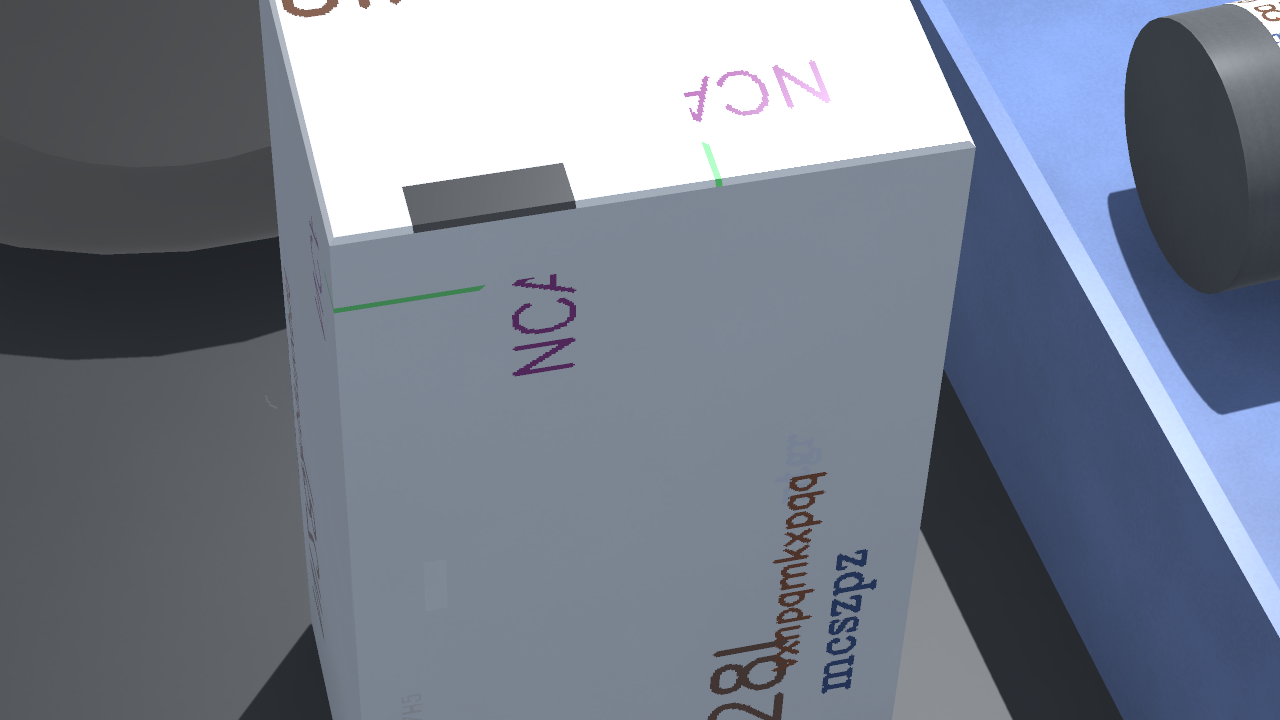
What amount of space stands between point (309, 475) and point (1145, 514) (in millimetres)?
151

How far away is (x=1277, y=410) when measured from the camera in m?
0.65

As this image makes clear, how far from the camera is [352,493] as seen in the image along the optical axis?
480 mm

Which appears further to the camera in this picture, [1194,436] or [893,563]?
[1194,436]

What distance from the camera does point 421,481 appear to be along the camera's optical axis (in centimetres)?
48.2

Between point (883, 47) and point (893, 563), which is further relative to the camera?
point (893, 563)

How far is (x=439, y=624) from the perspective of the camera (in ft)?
1.67

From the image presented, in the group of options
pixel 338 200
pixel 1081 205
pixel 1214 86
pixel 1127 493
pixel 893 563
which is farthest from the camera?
pixel 1081 205

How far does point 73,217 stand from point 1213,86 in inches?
9.41

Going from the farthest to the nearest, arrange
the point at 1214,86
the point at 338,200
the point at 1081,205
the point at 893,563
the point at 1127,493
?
the point at 1081,205, the point at 1214,86, the point at 1127,493, the point at 893,563, the point at 338,200

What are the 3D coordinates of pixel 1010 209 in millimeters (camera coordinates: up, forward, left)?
(29, 603, -71)

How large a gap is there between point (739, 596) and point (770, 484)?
1.12 inches

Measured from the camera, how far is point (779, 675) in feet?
1.78

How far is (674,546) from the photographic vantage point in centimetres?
51.0

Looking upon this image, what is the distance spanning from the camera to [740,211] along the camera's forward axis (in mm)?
455

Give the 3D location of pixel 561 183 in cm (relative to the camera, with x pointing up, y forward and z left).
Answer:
(2.5, 44.8, 1.1)

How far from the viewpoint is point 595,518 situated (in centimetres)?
49.9

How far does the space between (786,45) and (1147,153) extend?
0.23m

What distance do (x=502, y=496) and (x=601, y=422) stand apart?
2.1 cm

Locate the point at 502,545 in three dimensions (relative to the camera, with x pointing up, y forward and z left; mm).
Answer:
(-29, 499, 22)

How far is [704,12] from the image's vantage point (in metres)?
0.47

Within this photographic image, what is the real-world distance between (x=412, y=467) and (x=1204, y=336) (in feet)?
0.80
